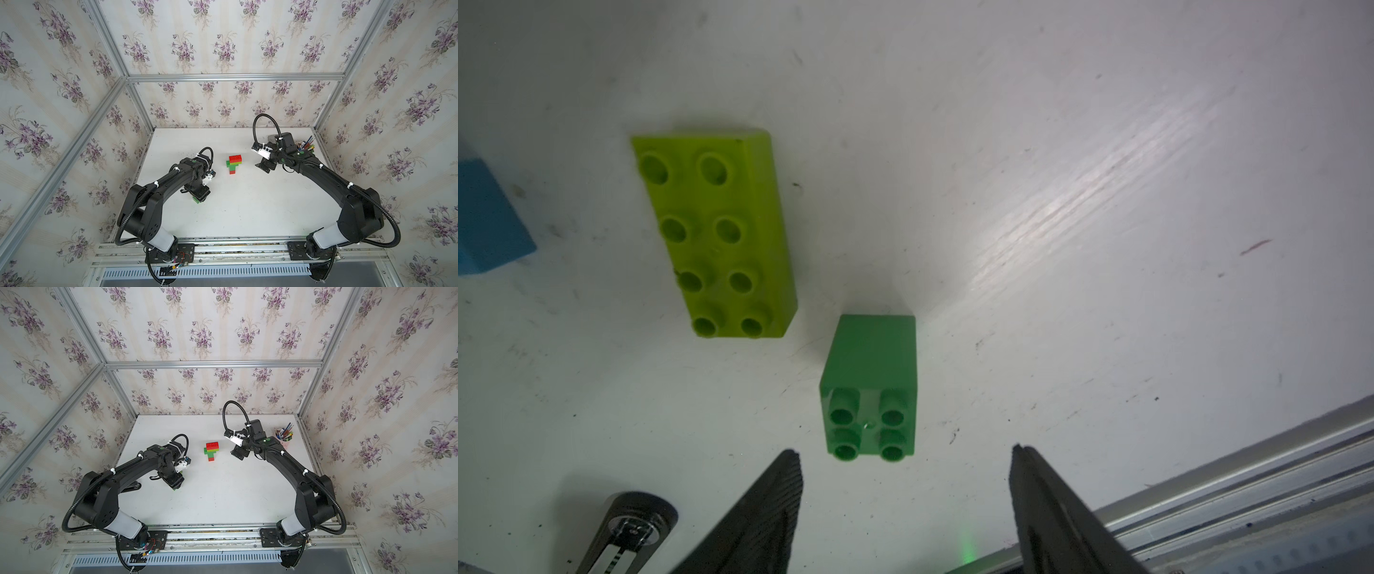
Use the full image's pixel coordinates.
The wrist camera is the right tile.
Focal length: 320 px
Q: Which has the larger distance to the camera, the surface at [1232, 217] or the surface at [912, 538]?
A: The surface at [912, 538].
Q: Tell me: the surface at [1117, 76] or the surface at [660, 247], which is nearer the camera?
A: The surface at [1117, 76].
Q: The surface at [594, 28] is it farther from camera than the surface at [646, 310]? Return a boolean.
A: False
Q: Give me the range from the camera to the surface at [1239, 282].
A: 12.8 cm.
Q: Taking depth into account, what's the distance between the surface at [912, 538] and the surface at [1239, 282]?
A: 22.4 cm.
Q: distance the surface at [594, 28] and the surface at [1232, 217]
A: 21.3 cm.
